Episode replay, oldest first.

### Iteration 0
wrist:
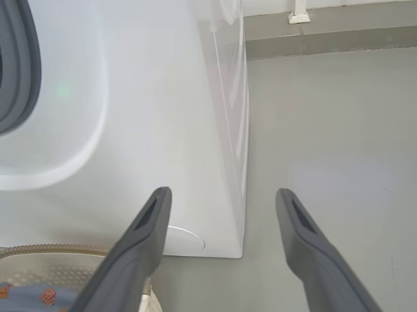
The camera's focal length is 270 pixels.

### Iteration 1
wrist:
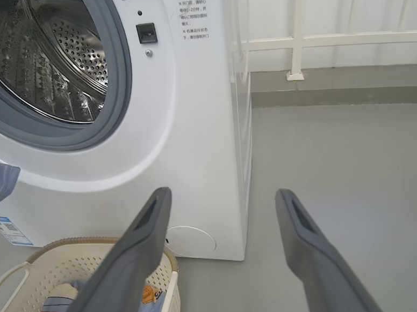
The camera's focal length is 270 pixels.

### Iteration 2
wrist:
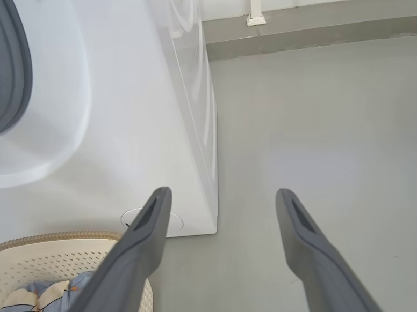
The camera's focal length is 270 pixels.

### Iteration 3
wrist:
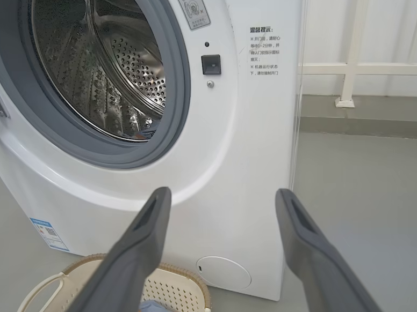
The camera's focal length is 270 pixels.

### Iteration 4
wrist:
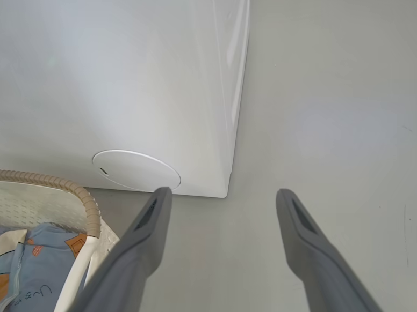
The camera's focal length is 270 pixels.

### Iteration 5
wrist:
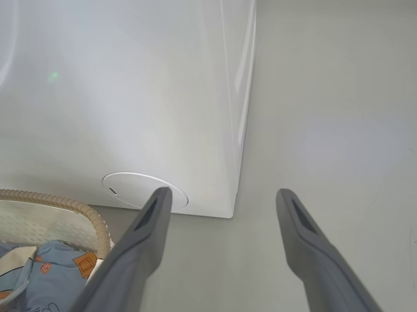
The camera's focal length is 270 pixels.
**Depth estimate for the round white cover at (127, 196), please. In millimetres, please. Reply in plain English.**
From the look of it, the round white cover at (127, 196) is 345 millimeters from the camera.

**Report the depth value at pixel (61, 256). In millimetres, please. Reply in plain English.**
The camera's distance to pixel (61, 256) comes out to 337 millimeters.

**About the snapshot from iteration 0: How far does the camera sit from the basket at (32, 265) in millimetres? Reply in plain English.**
In camera coordinates, the basket at (32, 265) has a depth of 396 millimeters.

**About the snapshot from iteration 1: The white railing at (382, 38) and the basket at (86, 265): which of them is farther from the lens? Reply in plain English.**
From the camera's viewpoint, the farther of the white railing at (382, 38) and the basket at (86, 265) is the white railing.

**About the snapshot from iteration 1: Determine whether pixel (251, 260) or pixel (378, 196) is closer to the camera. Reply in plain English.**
In the comparison between pixel (251, 260) and pixel (378, 196), the closer to the camera is pixel (251, 260).

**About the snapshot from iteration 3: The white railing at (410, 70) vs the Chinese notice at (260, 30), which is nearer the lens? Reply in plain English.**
Between the Chinese notice at (260, 30) and the white railing at (410, 70), the nearer to the camera turns out to be the Chinese notice.

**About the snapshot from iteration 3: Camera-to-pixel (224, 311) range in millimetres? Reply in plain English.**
Pixel (224, 311) sits 506 millimeters from the camera.

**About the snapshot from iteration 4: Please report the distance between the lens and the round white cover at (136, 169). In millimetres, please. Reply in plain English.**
The depth of the round white cover at (136, 169) is 312 millimeters.

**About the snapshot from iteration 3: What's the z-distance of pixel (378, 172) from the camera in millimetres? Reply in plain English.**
From where the picture was taken, pixel (378, 172) is about 792 millimeters away.

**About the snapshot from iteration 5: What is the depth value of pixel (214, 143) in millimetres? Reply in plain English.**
Measured from the camera, pixel (214, 143) is 219 millimeters away.

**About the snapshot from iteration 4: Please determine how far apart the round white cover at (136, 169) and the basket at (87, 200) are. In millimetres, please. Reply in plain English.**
distance from the round white cover at (136, 169) to the basket at (87, 200) is roughly 78 millimeters

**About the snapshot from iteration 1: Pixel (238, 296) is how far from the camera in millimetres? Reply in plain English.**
Pixel (238, 296) has a depth from the camera of 493 millimeters.

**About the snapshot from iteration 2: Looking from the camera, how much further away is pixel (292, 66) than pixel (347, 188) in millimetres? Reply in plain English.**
Along the optical axis, pixel (292, 66) is offset behind pixel (347, 188) by 358 millimeters.

